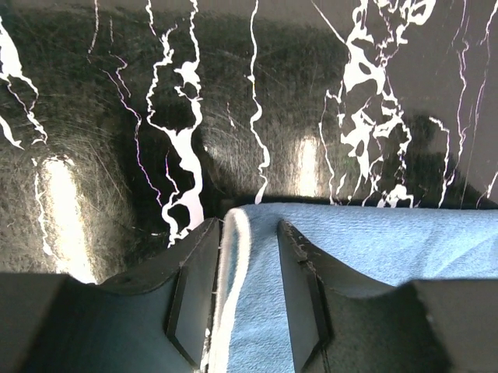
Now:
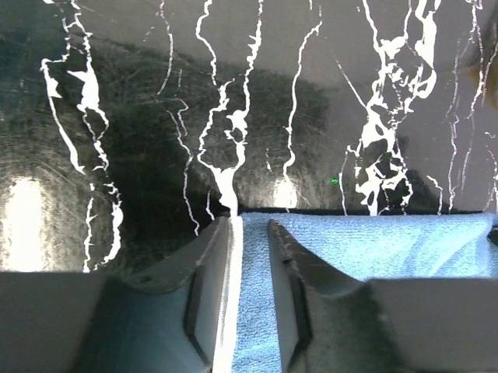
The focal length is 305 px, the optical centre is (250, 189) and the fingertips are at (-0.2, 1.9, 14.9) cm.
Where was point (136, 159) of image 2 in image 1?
[78, 128]
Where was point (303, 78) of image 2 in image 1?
[262, 15]
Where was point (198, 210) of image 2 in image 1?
[156, 177]
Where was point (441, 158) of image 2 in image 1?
[447, 96]
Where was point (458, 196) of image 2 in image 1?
[470, 138]
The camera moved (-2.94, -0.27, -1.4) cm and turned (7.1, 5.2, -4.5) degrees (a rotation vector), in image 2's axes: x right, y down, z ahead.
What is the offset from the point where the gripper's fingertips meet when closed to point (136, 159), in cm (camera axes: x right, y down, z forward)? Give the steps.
Same point in image 1: (78, 128)
Lens distortion: small
Corrected for the turn = (78, 128) rotated by (-7.1, -5.2, 4.5) degrees = (48, 149)
Parallax in x = 48 - 136 = -88 px
Pixels from centre = 48 - 250 = -202 px
Depth = (focal length * move right - pixels from centre * move ahead) / parallax = (305 * (-2.94) - (-202) * (-1.4)) / (-88) = (-896.7 - 282.8) / (-88) = -1179.5 / (-88) = 13.4 cm
Right of the camera = (x - centre x) * depth / focal length = (136 - 250) * 13.4 / 305 = -5.0 cm
Down from the camera = (y - centre y) * depth / focal length = (159 - 189) * 13.4 / 305 = -1.3 cm
From the fingertips = (right, down, depth) - fingertips = (-5.0, -1.3, 13.4) - (-0.2, 1.9, 14.9) = (-4.8, -3.2, -1.5) cm
Between the fingers? no
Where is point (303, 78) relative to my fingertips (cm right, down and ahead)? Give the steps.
Same point in image 1: (262, 15)
Lens distortion: small
Corrected for the turn = (262, 15) rotated by (-7.1, -5.2, 4.5) degrees = (246, 62)
Parallax in x = 246 - 303 = -57 px
Pixels from centre = 246 - 250 = -4 px
Depth = (focal length * move right - pixels from centre * move ahead) / parallax = (305 * (-2.94) - (-4) * (-1.4)) / (-57) = (-896.7 - 5.6) / (-57) = -902.3 / (-57) = 15.8 cm
Right of the camera = (x - centre x) * depth / focal length = (303 - 250) * 15.8 / 305 = 2.7 cm
Down from the camera = (y - centre y) * depth / focal length = (78 - 189) * 15.8 / 305 = -5.8 cm
From the fingertips = (right, down, depth) - fingertips = (2.7, -5.8, 15.8) - (-0.2, 1.9, 14.9) = (2.9, -7.7, 0.9) cm
Between the fingers? no
